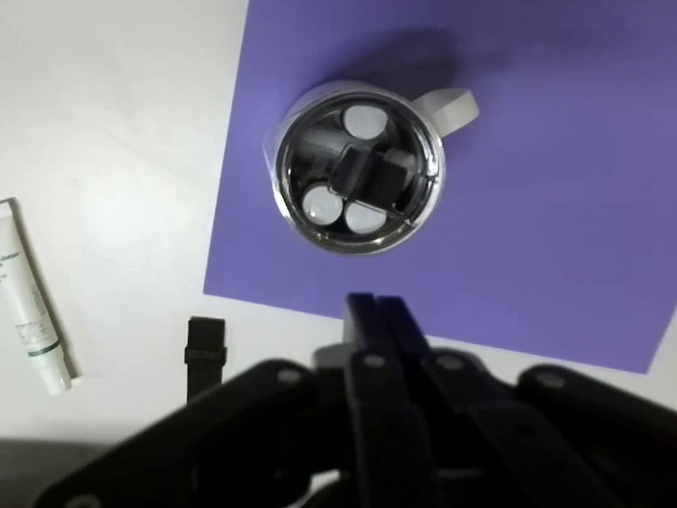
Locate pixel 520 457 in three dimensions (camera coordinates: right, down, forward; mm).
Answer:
(27, 30, 94)

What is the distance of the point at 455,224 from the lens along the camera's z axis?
1.411ft

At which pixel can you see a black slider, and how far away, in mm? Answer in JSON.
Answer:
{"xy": [368, 177], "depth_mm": 317}

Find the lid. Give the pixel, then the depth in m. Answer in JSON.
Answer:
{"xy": [318, 143], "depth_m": 0.310}

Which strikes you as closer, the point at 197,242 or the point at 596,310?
the point at 197,242

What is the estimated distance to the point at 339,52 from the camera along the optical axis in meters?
0.388

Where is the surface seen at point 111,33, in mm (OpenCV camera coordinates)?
(-142, -138, 374)

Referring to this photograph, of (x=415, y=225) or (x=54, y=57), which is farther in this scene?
(x=54, y=57)

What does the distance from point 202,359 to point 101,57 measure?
22.0cm

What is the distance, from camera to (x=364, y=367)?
12.6cm

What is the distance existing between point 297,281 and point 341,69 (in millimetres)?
145

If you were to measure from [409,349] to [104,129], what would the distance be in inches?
12.67

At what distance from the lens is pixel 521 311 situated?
455mm

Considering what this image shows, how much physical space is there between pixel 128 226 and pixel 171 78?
0.105m

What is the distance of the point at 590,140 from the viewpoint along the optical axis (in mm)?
419

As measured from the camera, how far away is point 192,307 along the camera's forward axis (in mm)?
436

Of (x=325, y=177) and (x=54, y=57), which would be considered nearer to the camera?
(x=325, y=177)

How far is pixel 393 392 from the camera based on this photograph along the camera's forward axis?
0.113 m

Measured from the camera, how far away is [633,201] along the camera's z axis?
1.428 feet
